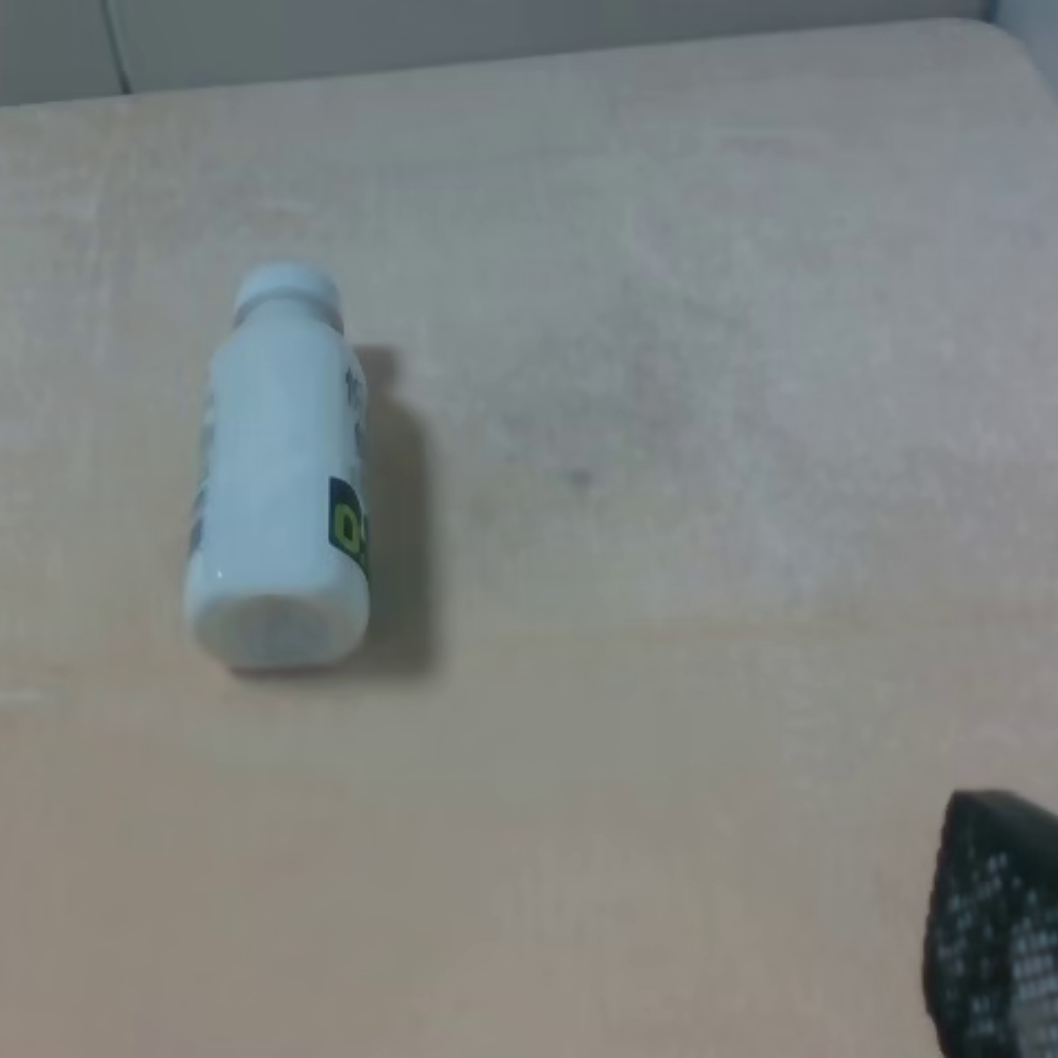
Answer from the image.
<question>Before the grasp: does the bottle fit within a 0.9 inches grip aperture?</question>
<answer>No.</answer>
